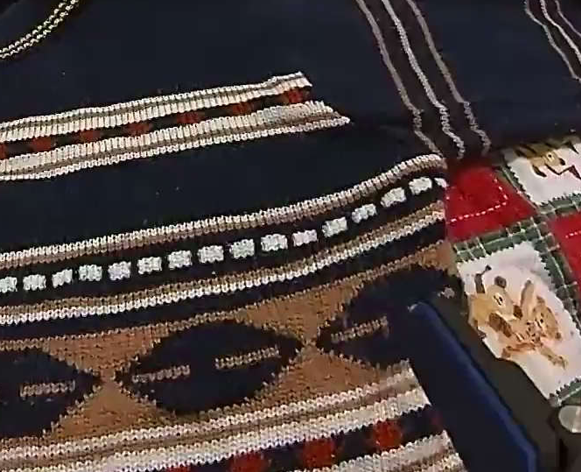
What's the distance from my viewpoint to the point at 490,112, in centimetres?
The depth is 28.5 centimetres.

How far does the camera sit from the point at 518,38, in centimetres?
Depth: 34.0 centimetres.

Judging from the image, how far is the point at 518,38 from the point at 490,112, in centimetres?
~10.0 centimetres

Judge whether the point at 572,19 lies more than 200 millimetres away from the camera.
Yep.

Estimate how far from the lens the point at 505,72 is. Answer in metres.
Roughly 0.314 metres.

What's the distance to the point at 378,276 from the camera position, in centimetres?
I'd say 22.4 centimetres.

